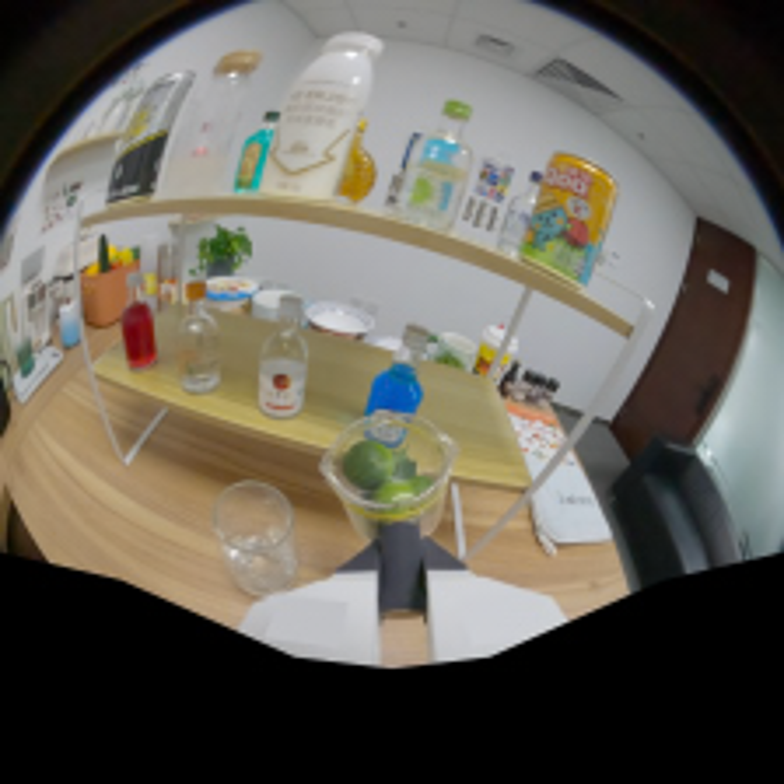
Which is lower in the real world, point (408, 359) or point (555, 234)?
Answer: point (408, 359)
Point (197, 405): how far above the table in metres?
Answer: 0.160
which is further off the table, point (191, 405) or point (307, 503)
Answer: point (191, 405)
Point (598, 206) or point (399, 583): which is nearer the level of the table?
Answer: point (399, 583)
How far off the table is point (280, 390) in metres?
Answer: 0.191
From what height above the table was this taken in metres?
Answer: 0.334
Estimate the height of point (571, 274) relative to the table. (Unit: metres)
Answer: 0.337
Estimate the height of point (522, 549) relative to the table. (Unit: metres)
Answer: 0.000
